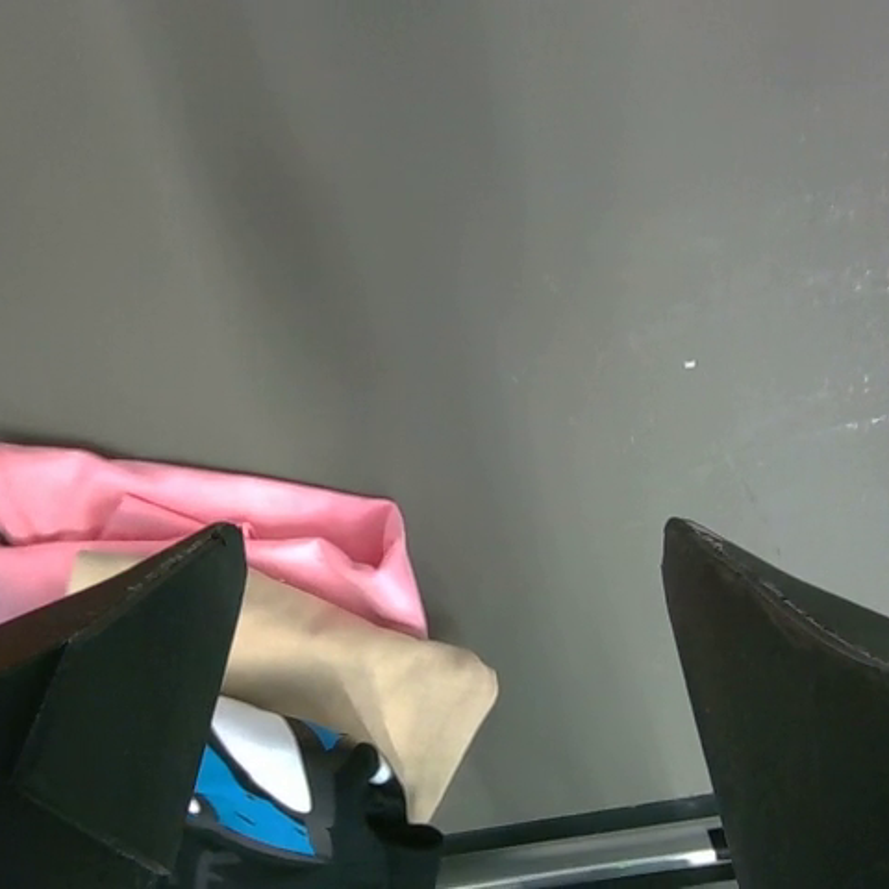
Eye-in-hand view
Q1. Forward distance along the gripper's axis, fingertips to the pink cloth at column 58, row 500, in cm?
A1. 9.6

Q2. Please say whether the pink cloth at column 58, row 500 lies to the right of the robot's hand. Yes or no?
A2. No

